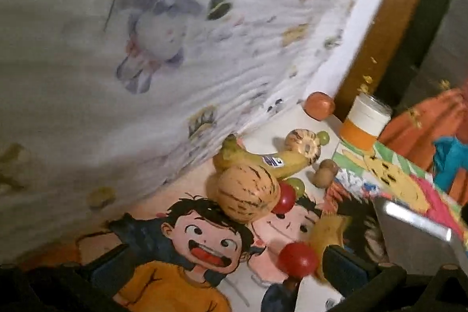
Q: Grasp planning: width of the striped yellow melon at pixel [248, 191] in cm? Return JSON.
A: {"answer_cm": 5.0}
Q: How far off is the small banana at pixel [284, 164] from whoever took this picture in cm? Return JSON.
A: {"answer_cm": 32.5}
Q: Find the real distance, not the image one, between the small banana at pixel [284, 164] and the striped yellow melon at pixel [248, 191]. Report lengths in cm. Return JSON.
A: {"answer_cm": 10.3}
